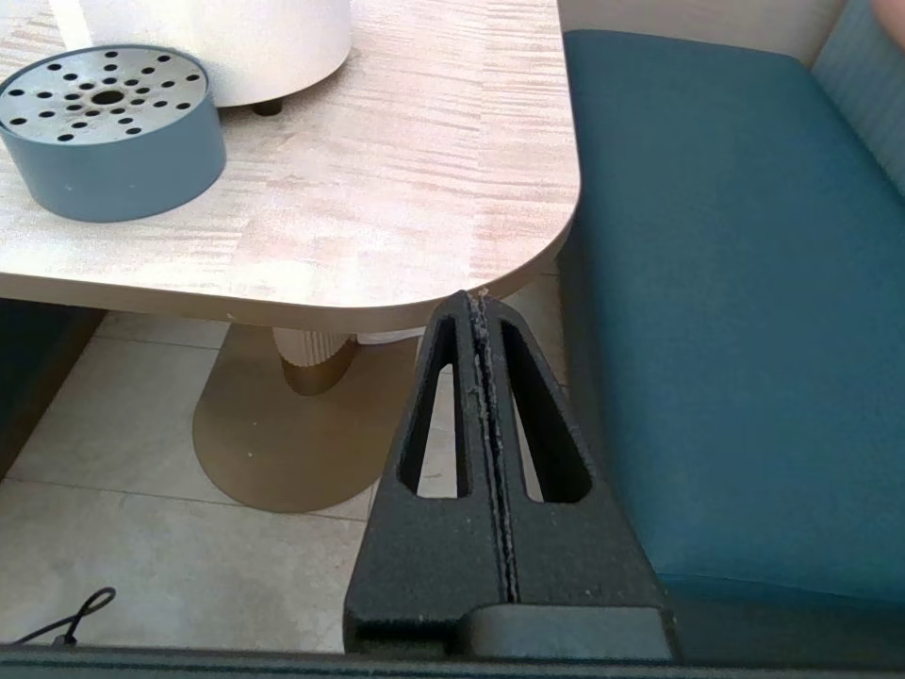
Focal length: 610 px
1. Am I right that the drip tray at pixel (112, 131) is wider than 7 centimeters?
yes
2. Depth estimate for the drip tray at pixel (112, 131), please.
33.0 centimeters
